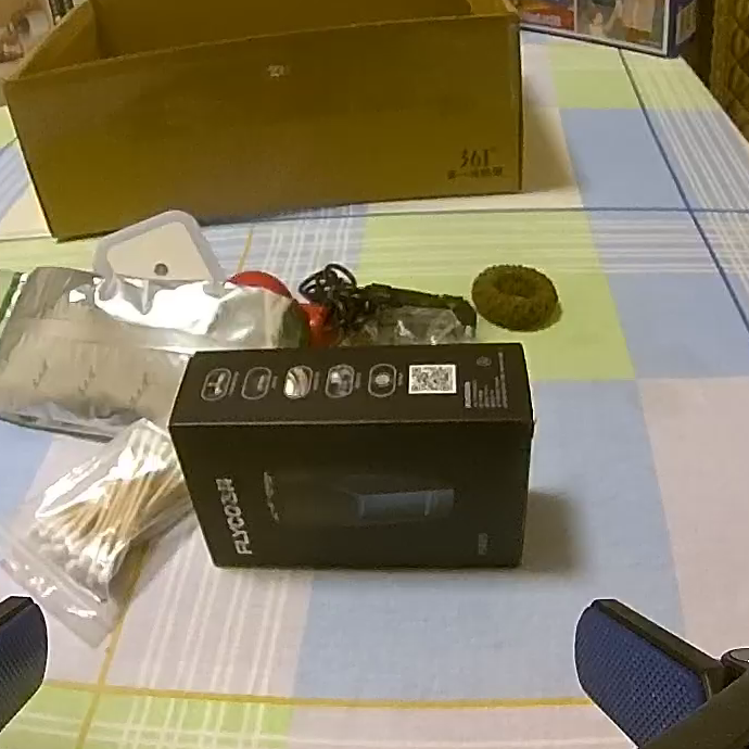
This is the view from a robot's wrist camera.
Q1. Could you tell me the width of the black carton at pixel (369, 465)? Write numbers in words.
A1. Nine centimetres

Q2. The black carton at pixel (369, 465) or the checked worktop at pixel (695, 443): which one is farther away from the camera?
A2. The checked worktop

Q3. How big is the black carton at pixel (369, 465) along its longest side? Write numbers in words.
A3. Twelve centimetres

